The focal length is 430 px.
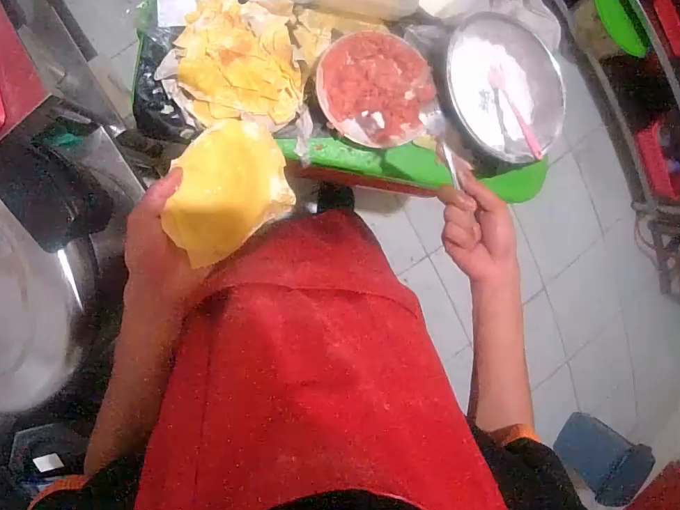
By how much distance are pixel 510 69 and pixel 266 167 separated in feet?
1.678

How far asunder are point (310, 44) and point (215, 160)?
0.324 meters

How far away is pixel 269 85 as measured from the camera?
1.738ft

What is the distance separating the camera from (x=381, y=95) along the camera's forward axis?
580 mm

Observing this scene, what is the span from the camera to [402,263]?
63.16 inches

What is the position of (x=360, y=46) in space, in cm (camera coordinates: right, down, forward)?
(4.3, -29.8, 56.9)

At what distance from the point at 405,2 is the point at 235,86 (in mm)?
300

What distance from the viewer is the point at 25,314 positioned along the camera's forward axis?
41.3 cm

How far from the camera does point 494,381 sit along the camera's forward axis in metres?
0.446

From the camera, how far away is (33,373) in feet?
1.412

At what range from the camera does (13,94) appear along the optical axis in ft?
1.584

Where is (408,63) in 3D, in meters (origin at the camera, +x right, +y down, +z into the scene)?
(0.113, -0.278, 0.584)

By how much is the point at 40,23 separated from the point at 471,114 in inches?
43.46

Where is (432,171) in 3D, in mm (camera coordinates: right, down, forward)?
(144, -124, 637)

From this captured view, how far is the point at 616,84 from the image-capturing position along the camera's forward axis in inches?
58.27

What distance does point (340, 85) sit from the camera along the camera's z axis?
578 millimetres
